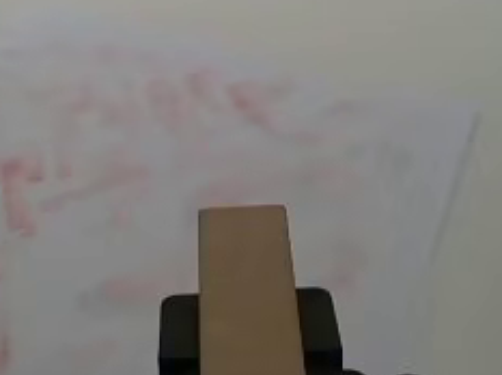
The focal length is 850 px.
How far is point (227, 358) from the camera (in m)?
0.14
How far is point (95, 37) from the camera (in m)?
0.38
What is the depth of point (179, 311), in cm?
16.0
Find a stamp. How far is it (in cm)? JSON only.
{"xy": [248, 328], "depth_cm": 14.8}
